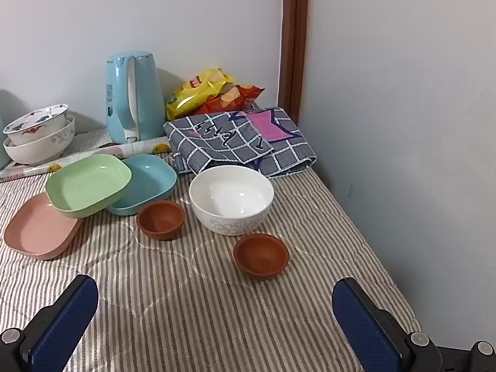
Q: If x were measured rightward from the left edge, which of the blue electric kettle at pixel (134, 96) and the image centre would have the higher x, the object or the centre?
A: the centre
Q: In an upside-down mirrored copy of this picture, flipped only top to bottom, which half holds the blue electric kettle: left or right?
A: left
